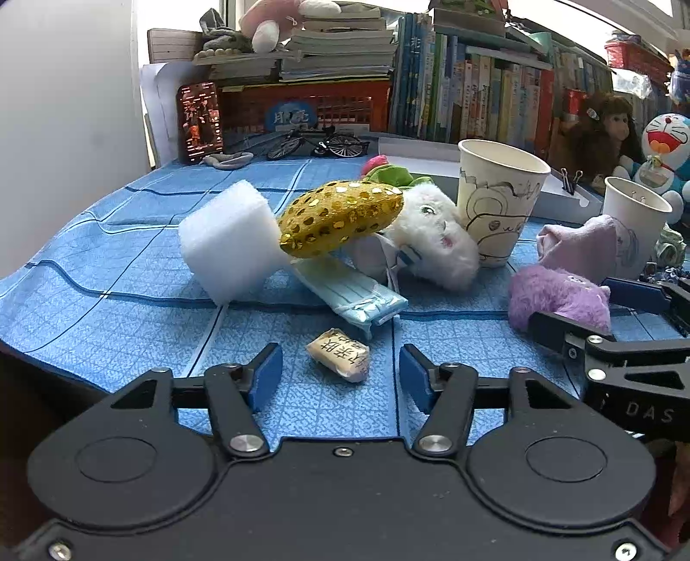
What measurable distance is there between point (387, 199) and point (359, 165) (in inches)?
11.01

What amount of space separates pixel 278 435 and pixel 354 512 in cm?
9.8

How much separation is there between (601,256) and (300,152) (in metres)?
0.496

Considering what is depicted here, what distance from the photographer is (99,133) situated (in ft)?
1.033

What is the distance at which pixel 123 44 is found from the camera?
0.296 metres

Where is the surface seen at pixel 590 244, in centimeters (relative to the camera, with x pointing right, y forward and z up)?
(19.0, 19.3, 2.1)

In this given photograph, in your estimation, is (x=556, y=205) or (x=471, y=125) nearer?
(x=556, y=205)

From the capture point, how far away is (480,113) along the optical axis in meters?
0.579

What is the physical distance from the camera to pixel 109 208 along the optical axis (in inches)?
12.79

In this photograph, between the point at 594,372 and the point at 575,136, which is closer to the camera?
the point at 594,372

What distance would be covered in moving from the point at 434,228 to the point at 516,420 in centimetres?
16.1

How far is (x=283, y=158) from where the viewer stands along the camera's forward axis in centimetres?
51.0

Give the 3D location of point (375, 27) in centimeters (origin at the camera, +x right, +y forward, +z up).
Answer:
(6.1, 48.0, 46.3)

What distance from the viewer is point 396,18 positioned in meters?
0.475

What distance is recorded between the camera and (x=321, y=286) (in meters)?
0.190

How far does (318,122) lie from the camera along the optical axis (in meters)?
0.574

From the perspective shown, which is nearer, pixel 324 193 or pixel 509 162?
pixel 324 193

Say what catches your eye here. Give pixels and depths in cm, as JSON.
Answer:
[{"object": "folded face mask", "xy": [357, 298], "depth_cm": 18.0}, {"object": "gold sequin cushion", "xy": [341, 218], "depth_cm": 17.5}, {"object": "white foam block", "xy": [229, 246], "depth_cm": 18.0}, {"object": "small wrapped candy", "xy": [340, 360], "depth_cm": 15.1}, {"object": "white plush", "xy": [435, 242], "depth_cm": 20.5}, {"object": "blue cloth", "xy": [130, 276], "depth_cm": 22.3}]
